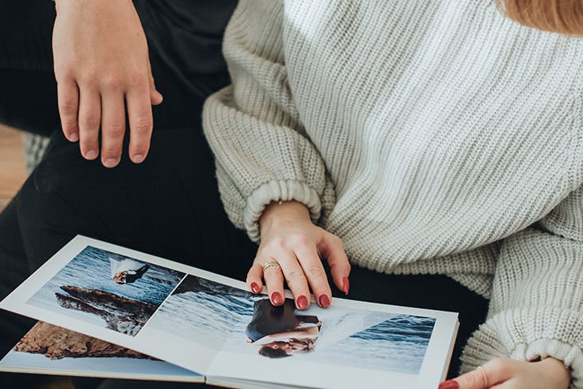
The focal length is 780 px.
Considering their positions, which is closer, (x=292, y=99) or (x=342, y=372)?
(x=342, y=372)

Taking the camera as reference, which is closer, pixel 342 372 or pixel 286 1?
pixel 342 372

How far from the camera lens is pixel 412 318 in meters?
0.75

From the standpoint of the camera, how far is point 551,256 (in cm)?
79

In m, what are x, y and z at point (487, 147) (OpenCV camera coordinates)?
(0.20, -0.05, 0.80)

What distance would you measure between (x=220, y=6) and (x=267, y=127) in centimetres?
24

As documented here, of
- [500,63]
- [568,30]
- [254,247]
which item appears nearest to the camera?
[568,30]

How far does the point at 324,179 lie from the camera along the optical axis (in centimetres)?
94

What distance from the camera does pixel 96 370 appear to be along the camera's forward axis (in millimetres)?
681

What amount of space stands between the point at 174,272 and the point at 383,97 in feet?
0.98

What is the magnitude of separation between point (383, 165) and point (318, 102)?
111 mm

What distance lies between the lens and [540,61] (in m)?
0.78

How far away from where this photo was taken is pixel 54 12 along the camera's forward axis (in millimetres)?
949

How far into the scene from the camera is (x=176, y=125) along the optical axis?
1.06m

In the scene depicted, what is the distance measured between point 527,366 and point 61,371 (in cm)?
41

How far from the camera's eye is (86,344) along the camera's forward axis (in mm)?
716

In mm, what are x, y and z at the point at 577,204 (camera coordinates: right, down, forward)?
(286, 11, 786)

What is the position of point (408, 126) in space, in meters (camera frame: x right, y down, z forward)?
(0.13, -0.07, 0.85)

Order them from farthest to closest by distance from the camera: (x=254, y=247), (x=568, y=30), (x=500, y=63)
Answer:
(x=254, y=247) → (x=500, y=63) → (x=568, y=30)

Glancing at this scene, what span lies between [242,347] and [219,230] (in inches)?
9.4

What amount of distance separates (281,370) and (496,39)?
40 centimetres

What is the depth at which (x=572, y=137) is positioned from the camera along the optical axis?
75 centimetres

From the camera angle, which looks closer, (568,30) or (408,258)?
(568,30)
